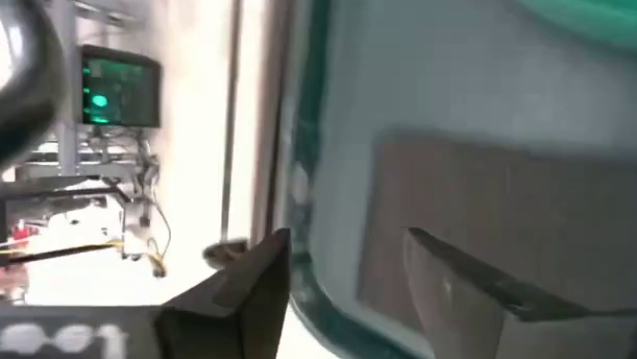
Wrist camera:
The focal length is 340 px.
the spot at 430,47 vs the spot at 176,182 farther	The spot at 176,182
depth difference (the spot at 166,36 farther than the spot at 373,305)	272.0 cm
viewer distance to the spot at 265,136	27.1 cm
viewer distance to the spot at 522,25	16.6 cm
distance from camera to the spot at 559,135	15.6 cm
